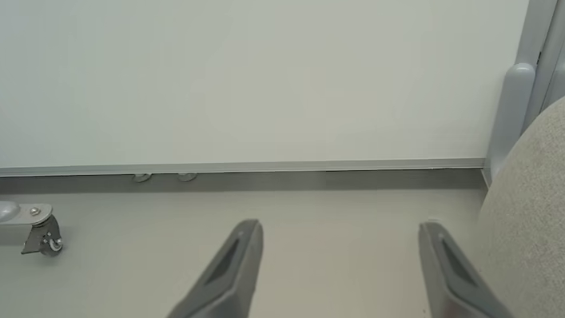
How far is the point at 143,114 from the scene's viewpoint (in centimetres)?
66.2

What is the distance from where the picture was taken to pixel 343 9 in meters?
0.521

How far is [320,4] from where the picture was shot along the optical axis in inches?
20.57

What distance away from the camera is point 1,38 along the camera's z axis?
619 mm

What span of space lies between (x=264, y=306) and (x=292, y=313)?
0.042 metres

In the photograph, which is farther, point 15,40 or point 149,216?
point 149,216

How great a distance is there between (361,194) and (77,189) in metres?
0.566

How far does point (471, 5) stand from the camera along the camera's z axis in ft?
1.611

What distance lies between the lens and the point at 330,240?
2.032ft

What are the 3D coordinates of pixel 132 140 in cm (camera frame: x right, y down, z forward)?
(-24.9, -2.9, 69.5)

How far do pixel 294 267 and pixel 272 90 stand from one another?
0.267 m

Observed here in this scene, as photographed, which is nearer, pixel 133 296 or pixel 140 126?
pixel 133 296

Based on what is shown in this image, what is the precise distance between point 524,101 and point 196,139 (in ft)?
1.663

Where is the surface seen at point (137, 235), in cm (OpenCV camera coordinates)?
(-24.6, 13.3, 69.2)

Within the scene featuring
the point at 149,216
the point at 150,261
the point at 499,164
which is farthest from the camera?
the point at 149,216

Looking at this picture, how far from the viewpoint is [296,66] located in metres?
0.575

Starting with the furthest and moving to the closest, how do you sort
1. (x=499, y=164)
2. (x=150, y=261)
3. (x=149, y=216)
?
(x=149, y=216) → (x=150, y=261) → (x=499, y=164)

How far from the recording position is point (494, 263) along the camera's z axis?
1.012ft

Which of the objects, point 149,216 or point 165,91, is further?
point 149,216

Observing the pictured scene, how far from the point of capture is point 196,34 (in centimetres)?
57.2

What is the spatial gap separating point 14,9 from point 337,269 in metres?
0.580

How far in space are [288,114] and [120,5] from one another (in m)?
0.266

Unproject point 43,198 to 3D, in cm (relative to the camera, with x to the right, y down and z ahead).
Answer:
(-47.1, 8.1, 82.0)
